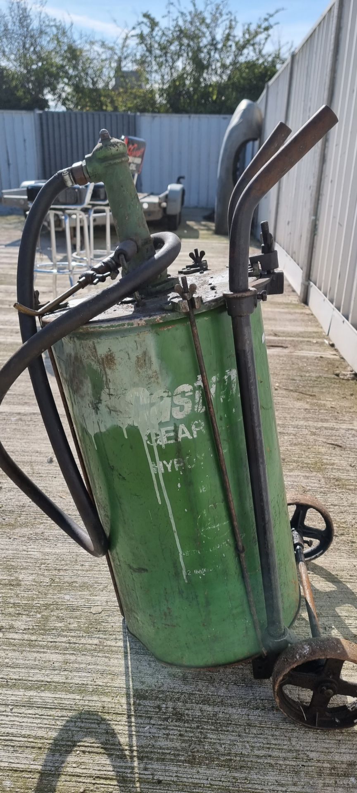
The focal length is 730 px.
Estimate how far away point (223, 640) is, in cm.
140.7
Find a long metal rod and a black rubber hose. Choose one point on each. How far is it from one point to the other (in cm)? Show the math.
Long metal rod: at (246, 351), depth ≈ 122.5 cm
Black rubber hose: at (43, 377), depth ≈ 126.3 cm
Offset in the image plane ≈ 34.9 cm
Depth offset = 126.3 - 122.5 = 3.8 cm
Distance = sqrt(offset in the image plane^2 + depth offset^2) = sqrt(34.9^2 + 3.8^2) = 35.1 cm
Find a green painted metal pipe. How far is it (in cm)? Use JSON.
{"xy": [120, 194], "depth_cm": 127.3}
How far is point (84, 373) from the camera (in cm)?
124.1
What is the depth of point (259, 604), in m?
1.409
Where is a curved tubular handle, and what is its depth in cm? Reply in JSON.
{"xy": [264, 187], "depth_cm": 117.4}
